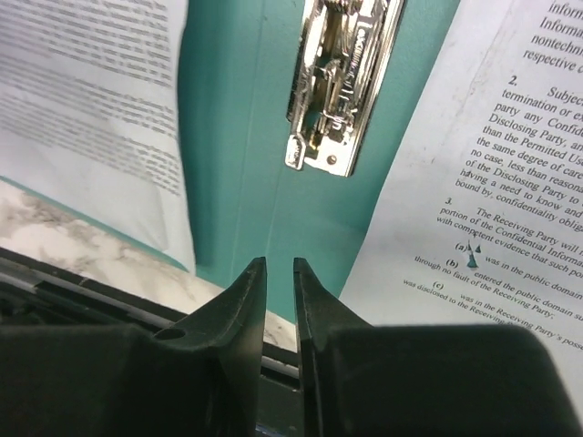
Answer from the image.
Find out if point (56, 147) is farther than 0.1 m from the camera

yes

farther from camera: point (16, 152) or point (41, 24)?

point (16, 152)

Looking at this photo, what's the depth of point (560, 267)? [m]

0.139 m

